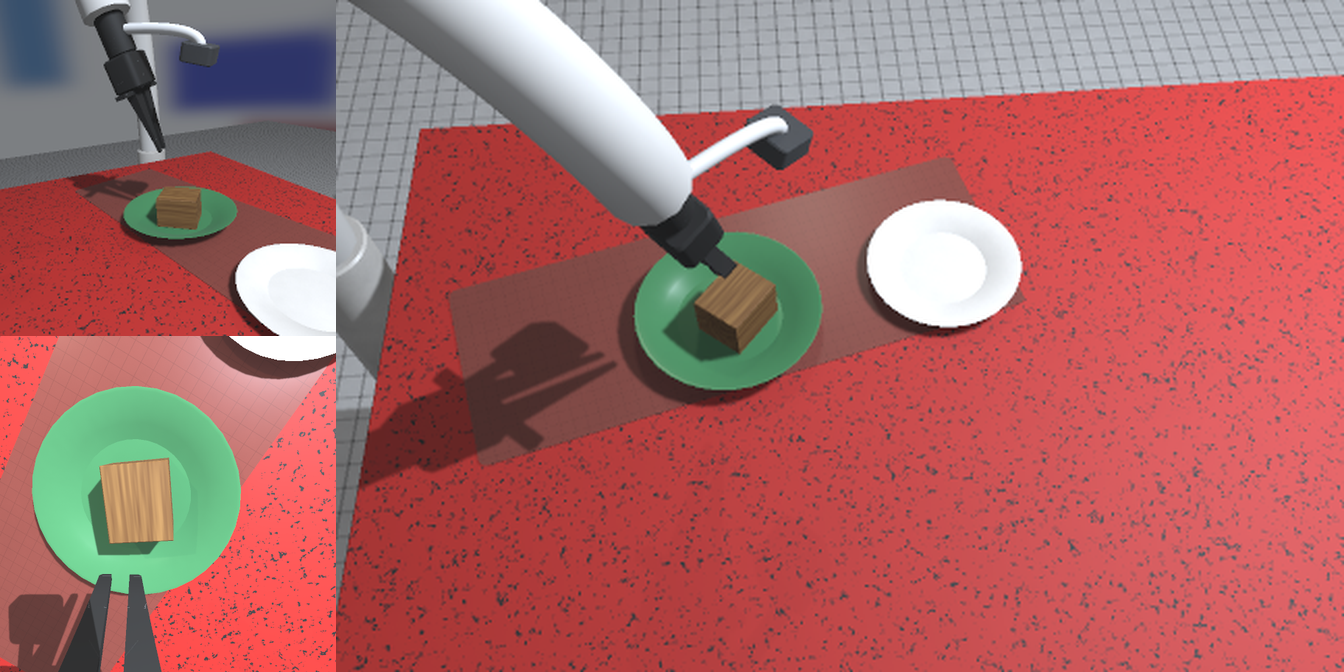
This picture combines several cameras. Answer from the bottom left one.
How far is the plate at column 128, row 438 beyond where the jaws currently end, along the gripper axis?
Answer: 0.142 m
